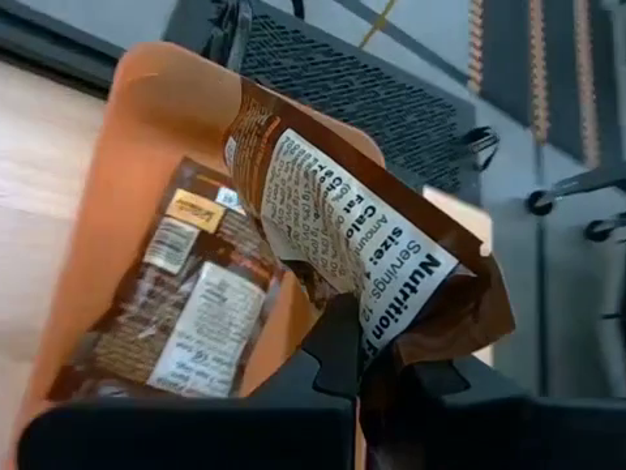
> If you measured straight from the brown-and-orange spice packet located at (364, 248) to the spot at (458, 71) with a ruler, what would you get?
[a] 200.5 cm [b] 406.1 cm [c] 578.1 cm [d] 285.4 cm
[a] 200.5 cm
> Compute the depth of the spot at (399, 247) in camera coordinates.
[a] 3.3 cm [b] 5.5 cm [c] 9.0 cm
[c] 9.0 cm
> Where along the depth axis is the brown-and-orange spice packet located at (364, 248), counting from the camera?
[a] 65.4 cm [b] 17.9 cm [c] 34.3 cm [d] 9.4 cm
[d] 9.4 cm
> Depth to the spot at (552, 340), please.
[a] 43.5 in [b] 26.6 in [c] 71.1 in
[c] 71.1 in
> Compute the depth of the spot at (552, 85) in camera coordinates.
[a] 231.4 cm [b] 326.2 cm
[a] 231.4 cm
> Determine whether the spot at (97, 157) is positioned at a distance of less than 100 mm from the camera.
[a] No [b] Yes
[a] No
